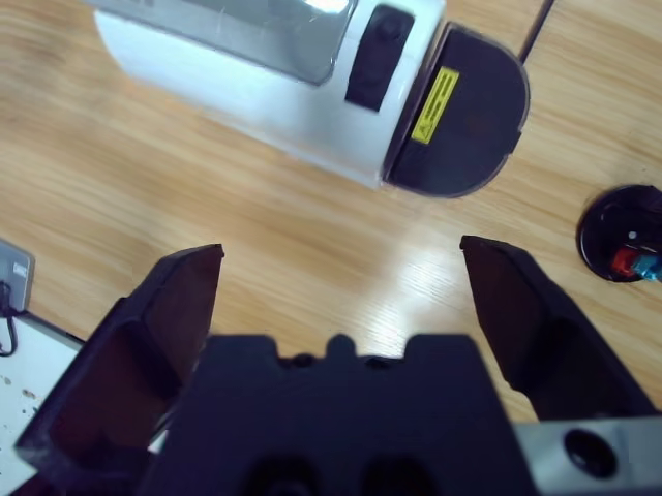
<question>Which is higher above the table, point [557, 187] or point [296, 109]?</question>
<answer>point [296, 109]</answer>
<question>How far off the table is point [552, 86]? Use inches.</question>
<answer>0.0</answer>
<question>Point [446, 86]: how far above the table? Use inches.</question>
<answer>6.6</answer>
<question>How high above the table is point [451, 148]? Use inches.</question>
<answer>6.6</answer>
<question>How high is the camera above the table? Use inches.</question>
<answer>15.3</answer>
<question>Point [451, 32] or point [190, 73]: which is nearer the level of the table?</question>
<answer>point [451, 32]</answer>
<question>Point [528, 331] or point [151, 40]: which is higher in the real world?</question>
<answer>point [528, 331]</answer>
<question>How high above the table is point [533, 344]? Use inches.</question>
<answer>12.2</answer>
